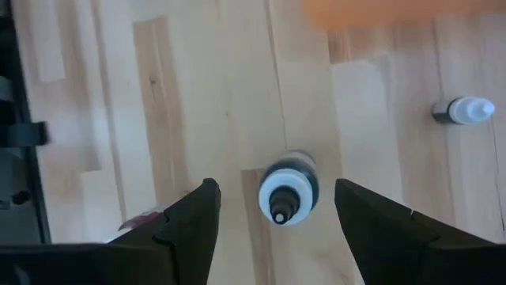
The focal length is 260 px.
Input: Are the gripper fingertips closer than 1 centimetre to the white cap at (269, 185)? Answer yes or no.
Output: no
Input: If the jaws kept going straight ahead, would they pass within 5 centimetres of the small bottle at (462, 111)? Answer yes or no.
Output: no
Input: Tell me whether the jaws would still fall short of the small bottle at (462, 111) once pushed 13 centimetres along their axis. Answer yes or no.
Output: no
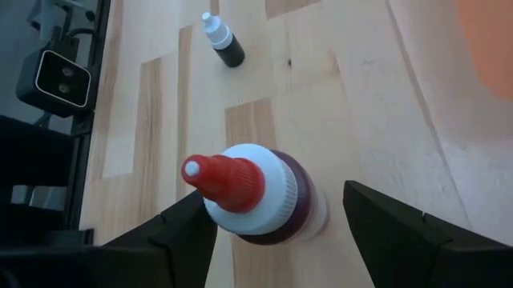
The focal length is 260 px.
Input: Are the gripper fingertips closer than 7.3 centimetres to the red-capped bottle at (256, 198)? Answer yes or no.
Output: yes
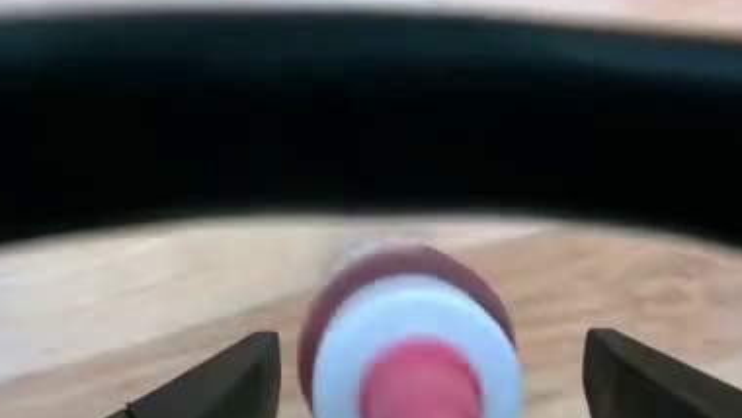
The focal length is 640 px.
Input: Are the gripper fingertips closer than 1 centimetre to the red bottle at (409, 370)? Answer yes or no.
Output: no
